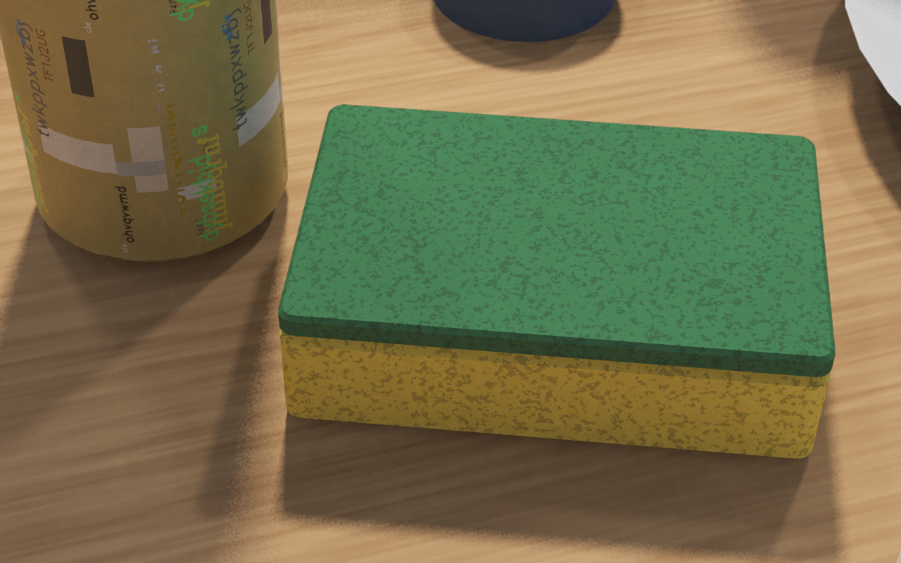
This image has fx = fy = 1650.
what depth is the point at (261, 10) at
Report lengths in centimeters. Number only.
36.6
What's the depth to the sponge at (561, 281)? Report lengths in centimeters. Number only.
34.7
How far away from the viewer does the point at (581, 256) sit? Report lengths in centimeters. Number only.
35.3
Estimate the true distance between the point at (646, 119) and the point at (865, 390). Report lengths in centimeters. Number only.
10.7
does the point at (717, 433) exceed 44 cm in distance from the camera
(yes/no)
No
